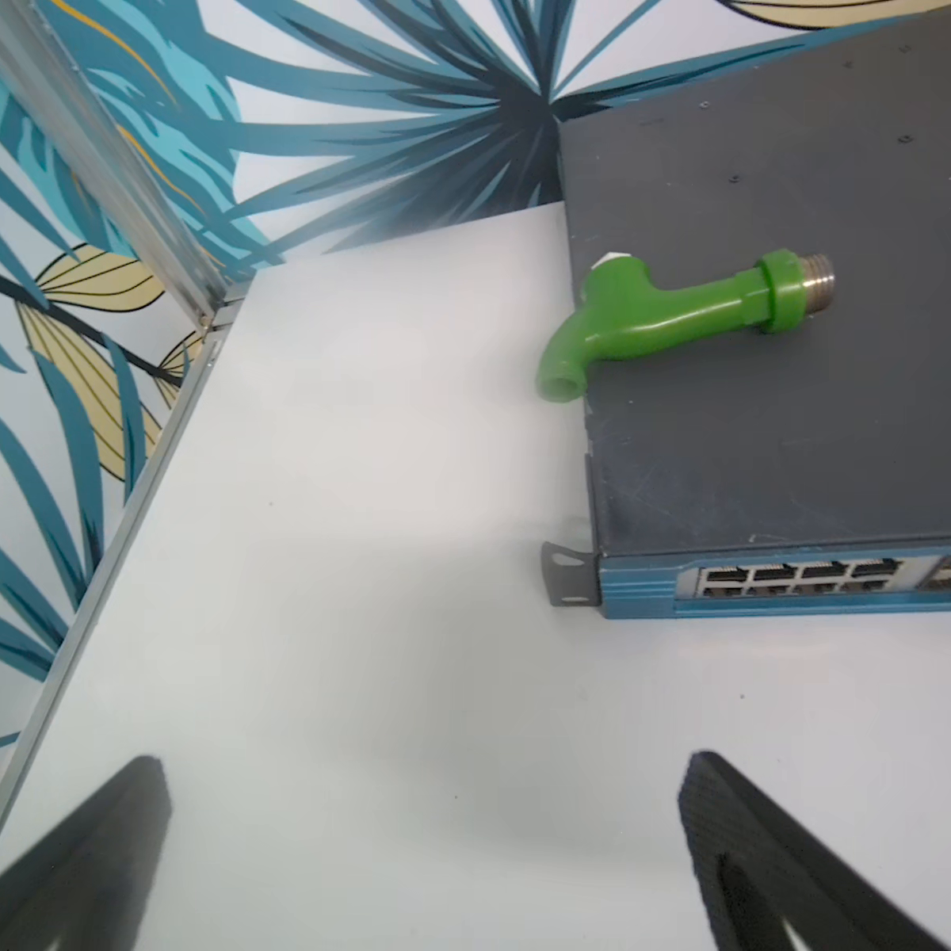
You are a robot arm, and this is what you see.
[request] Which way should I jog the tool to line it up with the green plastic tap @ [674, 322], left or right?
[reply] Right.
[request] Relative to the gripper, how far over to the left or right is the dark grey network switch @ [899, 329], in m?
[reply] 0.171 meters to the right.
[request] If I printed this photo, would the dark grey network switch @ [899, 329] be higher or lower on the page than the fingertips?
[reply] Higher.
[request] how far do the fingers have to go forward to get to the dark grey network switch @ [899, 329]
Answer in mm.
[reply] 129 millimeters.
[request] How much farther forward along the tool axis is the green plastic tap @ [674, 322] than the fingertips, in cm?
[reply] 14.2 centimeters.
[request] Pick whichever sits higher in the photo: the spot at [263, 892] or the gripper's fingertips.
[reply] The gripper's fingertips.
